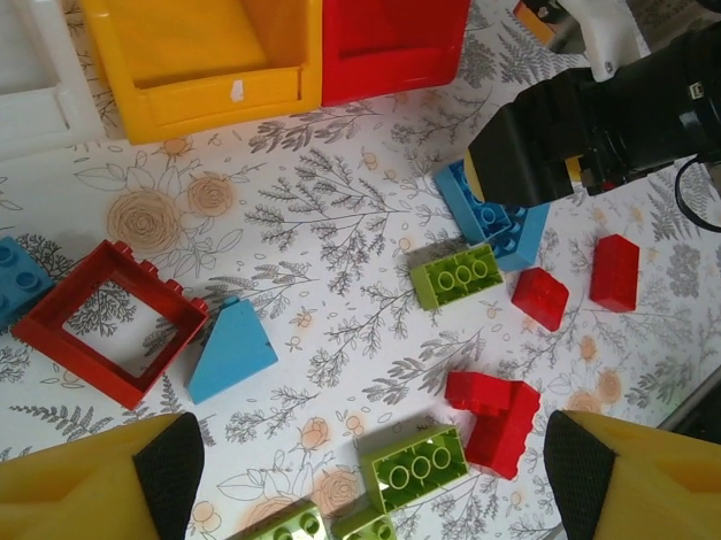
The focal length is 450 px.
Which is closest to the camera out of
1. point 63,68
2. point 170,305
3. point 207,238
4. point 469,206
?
point 63,68

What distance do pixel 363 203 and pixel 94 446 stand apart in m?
0.27

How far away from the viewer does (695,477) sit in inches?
2.71

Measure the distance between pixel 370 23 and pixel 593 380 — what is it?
13.89 inches

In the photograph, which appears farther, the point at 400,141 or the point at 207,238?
the point at 400,141

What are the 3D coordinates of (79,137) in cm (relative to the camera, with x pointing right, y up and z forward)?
(-14.4, 6.8, 23.0)

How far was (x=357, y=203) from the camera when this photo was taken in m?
0.32

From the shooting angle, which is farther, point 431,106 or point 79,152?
point 431,106

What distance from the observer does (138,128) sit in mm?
238

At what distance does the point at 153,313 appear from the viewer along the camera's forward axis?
0.830 feet

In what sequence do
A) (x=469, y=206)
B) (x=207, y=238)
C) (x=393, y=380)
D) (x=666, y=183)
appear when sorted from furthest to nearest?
1. (x=666, y=183)
2. (x=469, y=206)
3. (x=393, y=380)
4. (x=207, y=238)

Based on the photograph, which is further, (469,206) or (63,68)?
(469,206)

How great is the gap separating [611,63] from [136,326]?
0.29 metres

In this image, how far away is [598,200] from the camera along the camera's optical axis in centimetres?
43.4

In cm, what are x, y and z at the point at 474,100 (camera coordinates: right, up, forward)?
(10.1, 15.0, 39.4)

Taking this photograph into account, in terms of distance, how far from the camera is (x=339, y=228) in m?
0.31

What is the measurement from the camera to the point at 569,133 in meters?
0.23

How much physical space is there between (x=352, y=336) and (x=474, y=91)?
0.820ft

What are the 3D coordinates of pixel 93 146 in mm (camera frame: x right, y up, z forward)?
(-155, 72, 259)

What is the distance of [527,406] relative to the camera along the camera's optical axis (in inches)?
12.04

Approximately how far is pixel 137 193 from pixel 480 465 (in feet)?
0.91

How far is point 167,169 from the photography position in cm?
27.4

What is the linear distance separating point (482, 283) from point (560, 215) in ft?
0.43
